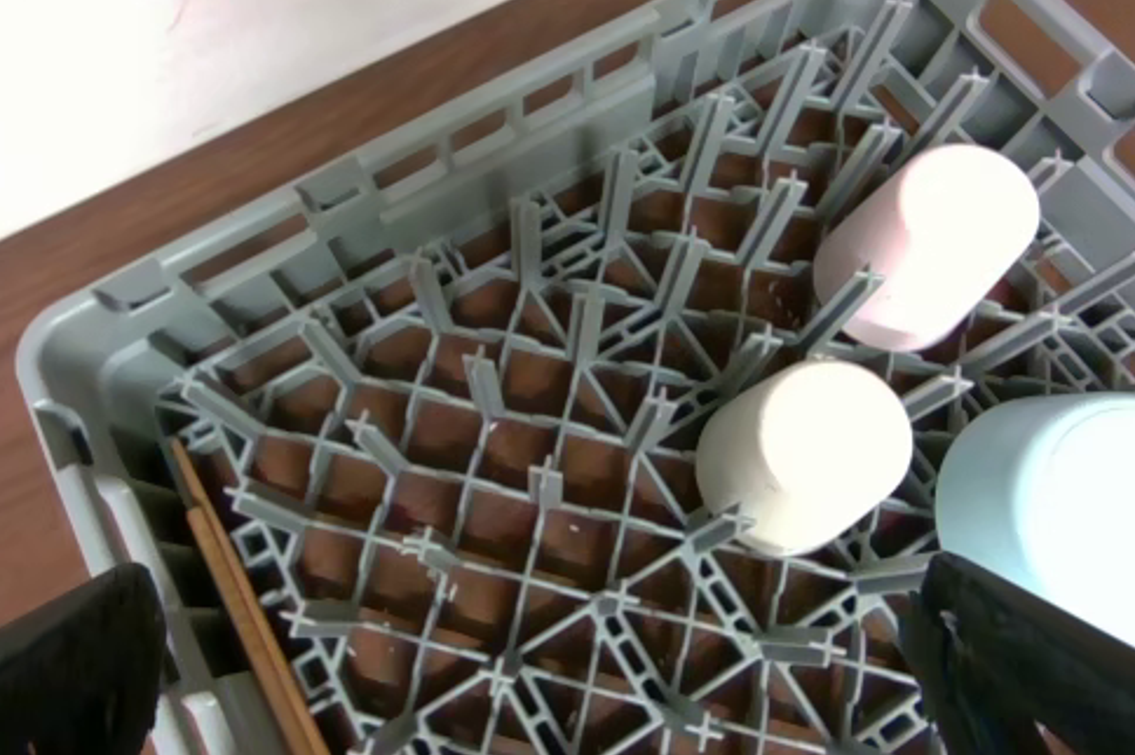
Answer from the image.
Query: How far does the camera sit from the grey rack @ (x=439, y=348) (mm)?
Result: Depth: 399 mm.
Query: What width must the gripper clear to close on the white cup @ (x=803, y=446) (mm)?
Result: Probably around 77 mm.
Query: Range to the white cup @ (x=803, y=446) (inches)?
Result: Close to 11.0 in.
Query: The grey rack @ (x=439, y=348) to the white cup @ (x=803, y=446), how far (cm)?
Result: Roughly 19.3 cm.
